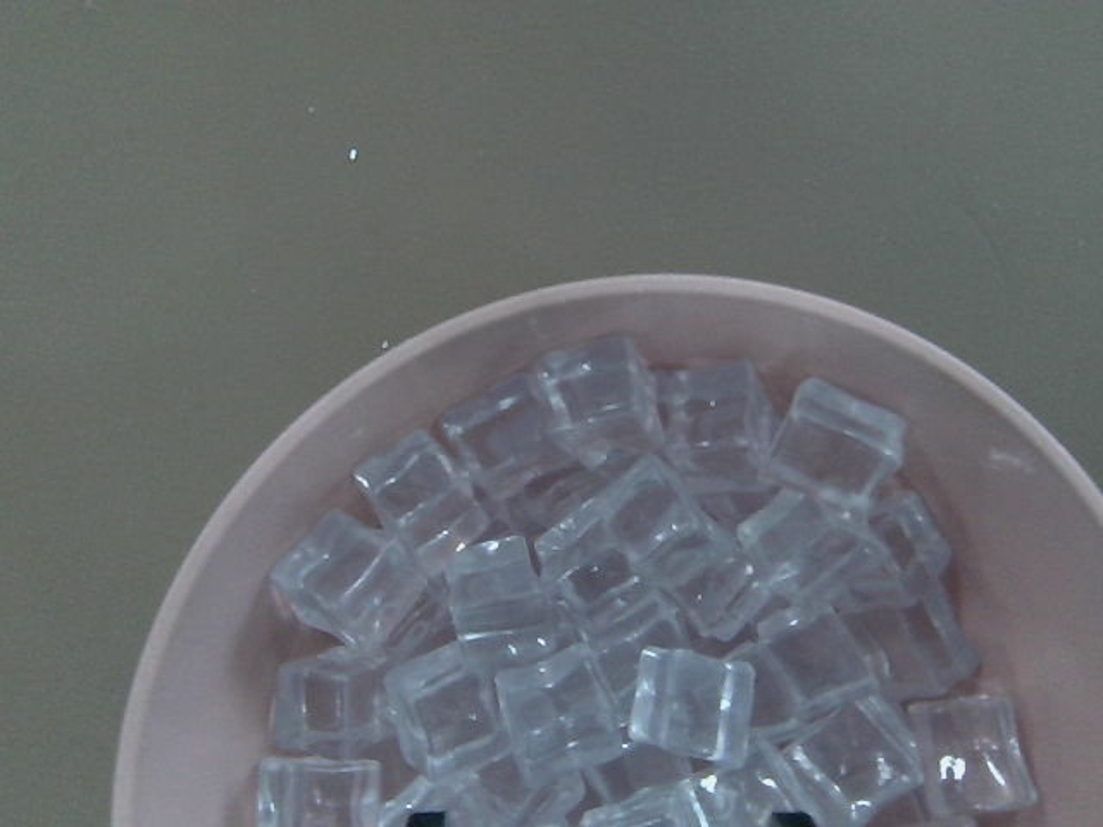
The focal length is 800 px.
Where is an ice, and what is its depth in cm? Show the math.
Position in the image: (974, 765)
Edge pixels: (924, 765), (1018, 745)
Size in the image = √((1018 − 924)² + (765 − 745)²) = 96 px
True size ≈ 2.1 cm
Depth = focal length × true size ÷ size in the image = 800 × 2.1 ÷ 96 = 17.5 cm
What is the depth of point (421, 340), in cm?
14.8
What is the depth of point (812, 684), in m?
0.191
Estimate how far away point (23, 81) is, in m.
0.249
